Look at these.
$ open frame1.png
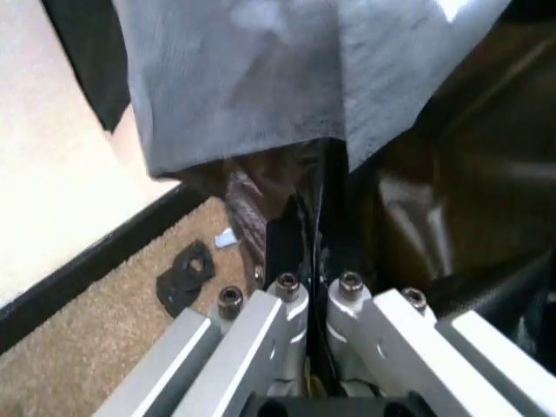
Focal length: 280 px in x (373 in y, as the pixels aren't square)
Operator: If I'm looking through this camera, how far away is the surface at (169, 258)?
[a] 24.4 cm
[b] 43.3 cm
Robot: [b]
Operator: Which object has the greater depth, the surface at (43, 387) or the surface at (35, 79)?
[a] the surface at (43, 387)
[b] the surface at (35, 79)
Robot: [a]
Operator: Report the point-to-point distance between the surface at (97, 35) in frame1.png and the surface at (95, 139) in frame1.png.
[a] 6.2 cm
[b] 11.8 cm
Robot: [b]
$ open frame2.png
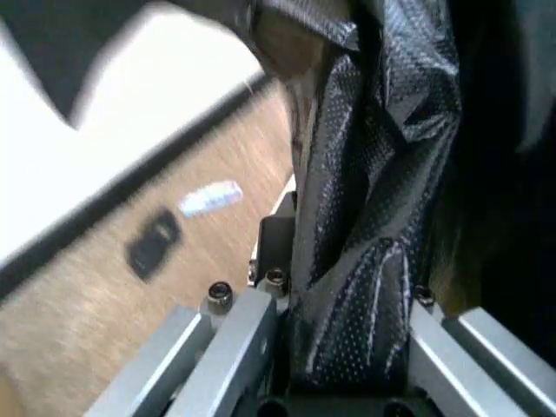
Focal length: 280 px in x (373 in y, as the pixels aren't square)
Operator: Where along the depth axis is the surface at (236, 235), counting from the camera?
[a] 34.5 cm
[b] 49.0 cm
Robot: [b]
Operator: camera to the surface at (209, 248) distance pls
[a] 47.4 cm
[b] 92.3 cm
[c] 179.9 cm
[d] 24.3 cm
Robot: [a]
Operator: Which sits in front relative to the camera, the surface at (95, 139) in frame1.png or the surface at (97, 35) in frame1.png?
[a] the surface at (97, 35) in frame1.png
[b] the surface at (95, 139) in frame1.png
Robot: [a]
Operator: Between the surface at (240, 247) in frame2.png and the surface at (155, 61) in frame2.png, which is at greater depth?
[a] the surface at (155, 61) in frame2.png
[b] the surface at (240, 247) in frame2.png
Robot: [b]
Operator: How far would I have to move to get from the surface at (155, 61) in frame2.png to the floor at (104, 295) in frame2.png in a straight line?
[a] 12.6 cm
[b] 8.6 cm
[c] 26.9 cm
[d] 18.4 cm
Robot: [c]
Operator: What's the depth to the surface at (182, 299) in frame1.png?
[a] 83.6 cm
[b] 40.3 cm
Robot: [b]
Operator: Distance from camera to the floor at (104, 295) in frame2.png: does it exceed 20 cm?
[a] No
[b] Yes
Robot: [b]
